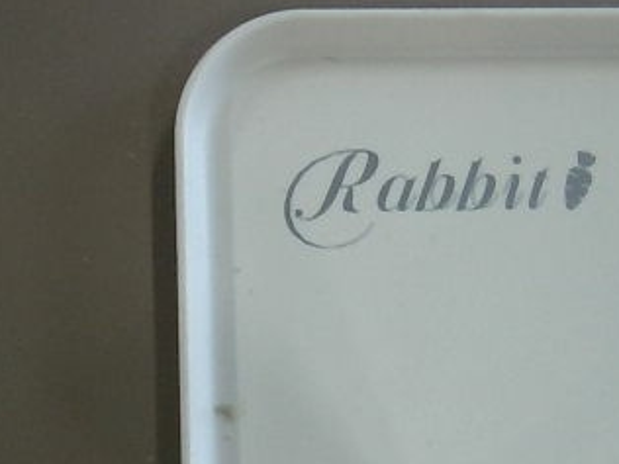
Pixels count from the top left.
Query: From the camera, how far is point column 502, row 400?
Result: Relative to the camera, point column 502, row 400 sits at a depth of 24.8 centimetres.
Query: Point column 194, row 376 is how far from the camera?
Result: Along the camera's viewing axis, point column 194, row 376 is 23.3 centimetres out.
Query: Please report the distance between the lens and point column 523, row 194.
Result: The z-distance from the camera to point column 523, row 194 is 26.0 centimetres.
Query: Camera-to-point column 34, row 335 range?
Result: The distance between the lens and point column 34, row 335 is 23.5 centimetres.
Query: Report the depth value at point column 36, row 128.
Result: Point column 36, row 128 lies at roughly 24.6 centimetres from the camera.
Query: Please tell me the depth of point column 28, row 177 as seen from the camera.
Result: Point column 28, row 177 lies at roughly 24.3 centimetres from the camera.
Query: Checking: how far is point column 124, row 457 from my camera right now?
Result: Point column 124, row 457 sits 23.3 centimetres from the camera.
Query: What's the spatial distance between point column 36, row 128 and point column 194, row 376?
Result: A straight line from point column 36, row 128 to point column 194, row 376 would be 8.1 centimetres long.
